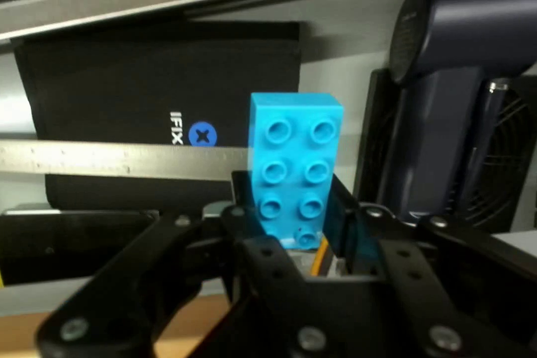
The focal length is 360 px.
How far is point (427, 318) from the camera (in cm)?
7.2
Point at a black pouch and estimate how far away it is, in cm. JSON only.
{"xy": [139, 89], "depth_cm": 28.0}
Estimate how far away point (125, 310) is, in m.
0.083
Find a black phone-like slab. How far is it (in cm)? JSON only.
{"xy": [64, 243], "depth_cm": 32.1}
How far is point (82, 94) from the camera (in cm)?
28.4
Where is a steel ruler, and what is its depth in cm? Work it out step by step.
Pixel: (94, 158)
Edges: (95, 175), (96, 143)
Apparent size = sqrt((96 - 95)^2 + (175 - 143)^2) = 32 px
Actual size: about 2.6 cm
Depth = focal length * actual size / apparent size = 360 * 2.6 / 32 = 29.2 cm
